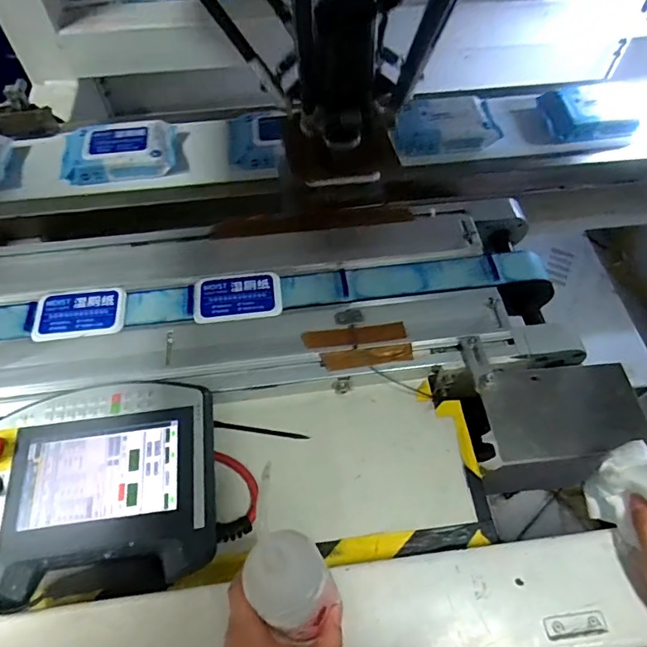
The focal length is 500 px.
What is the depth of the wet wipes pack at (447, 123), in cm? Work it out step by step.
Endpoints: (392, 134), (499, 127)
Real size: about 18.5 cm
Size in the image = sqrt((499 - 392)^2 + (134 - 127)^2) = 107 px
Distance = focal length * real size / size in the image = 500 * 18.5 / 107 = 86.4 cm
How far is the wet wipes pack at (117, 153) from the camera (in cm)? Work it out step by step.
Endpoints: (61, 159), (175, 147)
Real size: about 18.9 cm
Size in the image = sqrt((175 - 61)^2 + (159 - 147)^2) = 115 px
Distance = focal length * real size / size in the image = 500 * 18.9 / 115 = 82.2 cm
